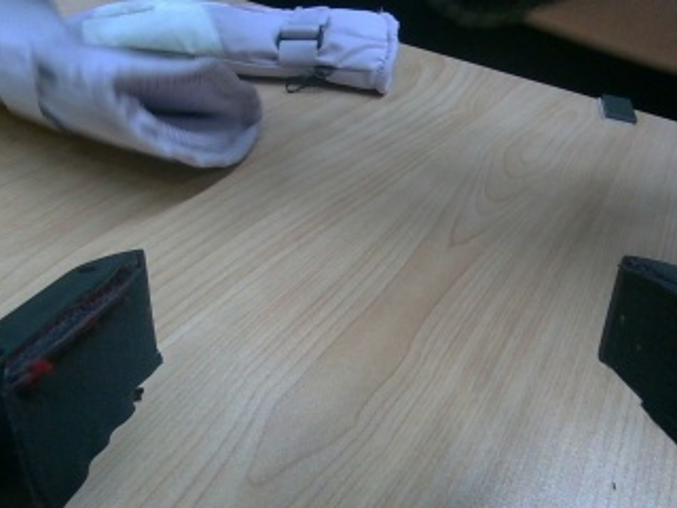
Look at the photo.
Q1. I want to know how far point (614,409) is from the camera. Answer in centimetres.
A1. 14.6

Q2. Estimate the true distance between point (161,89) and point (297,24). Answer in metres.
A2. 0.151

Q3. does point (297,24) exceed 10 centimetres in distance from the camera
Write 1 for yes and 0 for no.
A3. 1

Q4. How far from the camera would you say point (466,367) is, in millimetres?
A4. 154

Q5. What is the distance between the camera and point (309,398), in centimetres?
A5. 14.0

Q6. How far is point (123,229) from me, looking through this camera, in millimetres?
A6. 193

